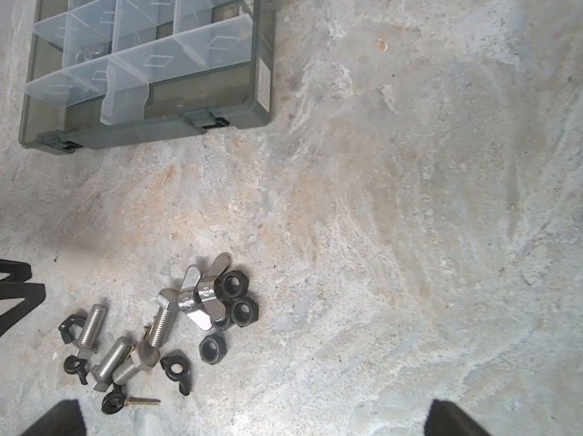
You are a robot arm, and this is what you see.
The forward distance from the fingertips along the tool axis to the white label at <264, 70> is 25.4 cm.
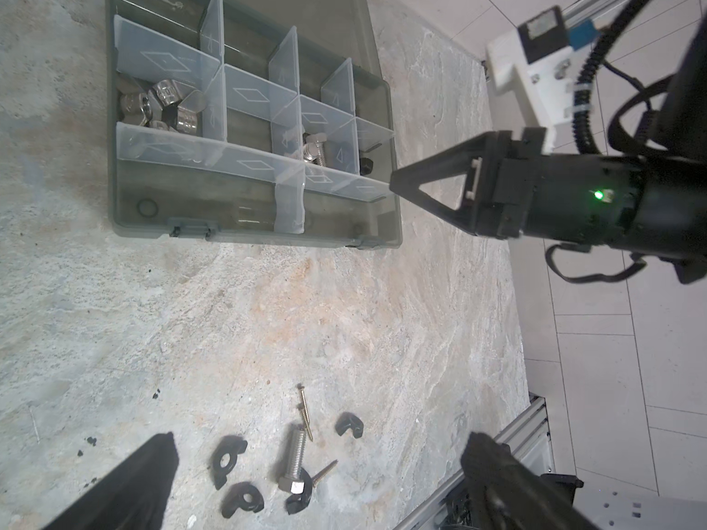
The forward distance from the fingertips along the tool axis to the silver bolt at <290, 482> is 12.5 cm.
